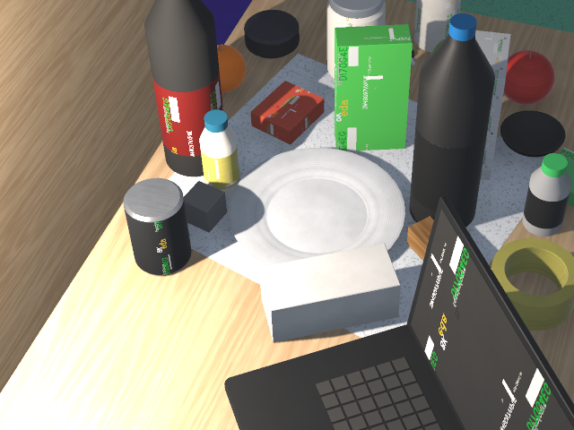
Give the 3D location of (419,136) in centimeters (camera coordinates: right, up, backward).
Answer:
(16.2, 9.6, -132.4)

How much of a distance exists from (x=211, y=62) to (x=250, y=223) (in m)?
0.217

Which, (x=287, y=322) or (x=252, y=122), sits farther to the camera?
(x=252, y=122)

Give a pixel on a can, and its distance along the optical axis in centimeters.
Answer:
(272, 34), 165.0 centimeters

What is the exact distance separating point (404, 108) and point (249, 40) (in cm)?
31.3

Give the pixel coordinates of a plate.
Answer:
[315, 205]

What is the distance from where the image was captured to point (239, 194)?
1.453 metres

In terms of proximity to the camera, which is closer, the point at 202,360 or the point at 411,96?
the point at 202,360

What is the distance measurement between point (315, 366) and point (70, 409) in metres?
0.288

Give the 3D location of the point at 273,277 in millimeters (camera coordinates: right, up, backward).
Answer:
(-16, -74, -1291)

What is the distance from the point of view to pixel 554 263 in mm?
1335

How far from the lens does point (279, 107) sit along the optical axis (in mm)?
1546

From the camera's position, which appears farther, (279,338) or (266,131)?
(266,131)

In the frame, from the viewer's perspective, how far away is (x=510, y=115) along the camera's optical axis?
1530 mm

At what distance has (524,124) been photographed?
5.044 ft

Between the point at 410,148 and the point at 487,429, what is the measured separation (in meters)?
0.502

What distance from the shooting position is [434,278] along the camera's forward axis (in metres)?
1.201

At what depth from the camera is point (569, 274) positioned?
1.301m

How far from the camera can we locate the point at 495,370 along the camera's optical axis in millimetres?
1097
